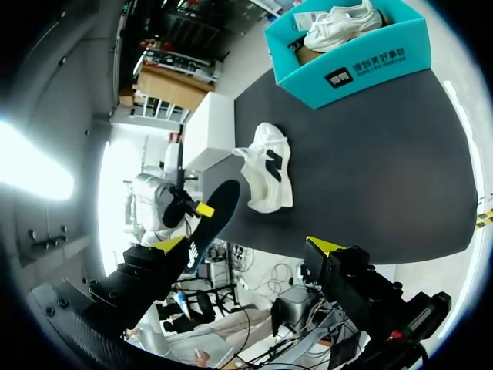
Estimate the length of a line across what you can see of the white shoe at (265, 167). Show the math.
True span ≈ 13.8 cm
Edge pixels: (243, 174), (288, 161)
Apparent span = sqrt((288 - 243)^2 + (174 - 161)^2) = 47 px
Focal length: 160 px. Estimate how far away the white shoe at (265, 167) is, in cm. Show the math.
Depth = focal length * true span / apparent span = 160 * 13.8 / 47 = 47.0 cm
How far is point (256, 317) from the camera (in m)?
1.126
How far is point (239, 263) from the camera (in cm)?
190.9
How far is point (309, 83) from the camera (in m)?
0.300
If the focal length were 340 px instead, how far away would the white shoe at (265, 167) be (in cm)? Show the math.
Depth = focal length * true span / apparent span = 340 * 13.8 / 47 = 99.8 cm
